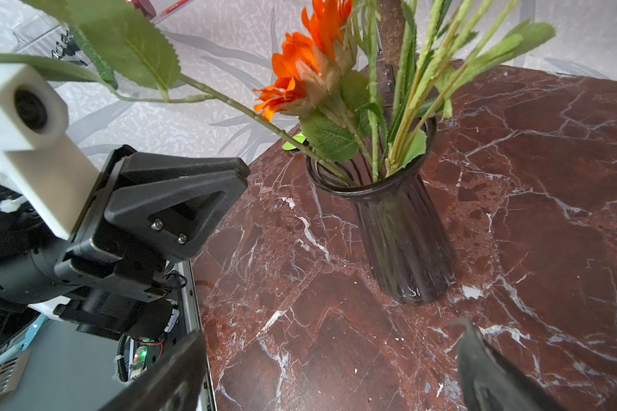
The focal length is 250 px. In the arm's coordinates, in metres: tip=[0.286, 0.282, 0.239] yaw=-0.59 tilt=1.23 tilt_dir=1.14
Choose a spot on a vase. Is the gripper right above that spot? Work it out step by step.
Vase: pixel (406, 243)
Where the gripper would land: (423, 404)
Offset right in the picture ≈ 0.025 m (measured in the arm's xy plane; from this camera angle, the point appears left of the landing spot)
Offset up in the picture ≈ 0.095 m
Picture right, in the arm's axes = (cos(yaw), sin(yaw)) = (cos(-0.59), sin(-0.59)) = (0.831, -0.556)
Picture up, in the arm's axes = (-sin(yaw), cos(yaw)) = (0.556, 0.831)
Move = offset right × picture right + offset up × picture up = 0.025 × (0.831, -0.556) + 0.095 × (0.556, 0.831) = (0.074, 0.065) m
New position = tip + move = (0.286, 0.282) + (0.074, 0.065) = (0.360, 0.347) m
Distance to move = √(0.074² + 0.065²) = 0.098 m
Lined up (within 0.02 m)? 0.098 ≥ 0.02, so no
